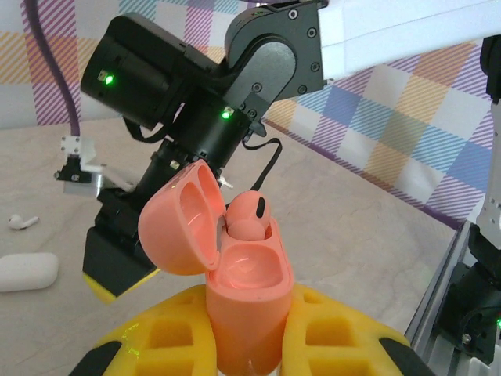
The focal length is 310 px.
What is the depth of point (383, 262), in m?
0.509
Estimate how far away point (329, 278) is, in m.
0.448
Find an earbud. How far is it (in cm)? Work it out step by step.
Pixel: (247, 213)
Edge pixels: (226, 216), (269, 216)
Size in the image = 269 - 226 = 43 px
Physical size: about 1.4 cm
Depth = focal length * physical size / size in the image = 310 * 1.4 / 43 = 10.1 cm
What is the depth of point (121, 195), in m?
0.240
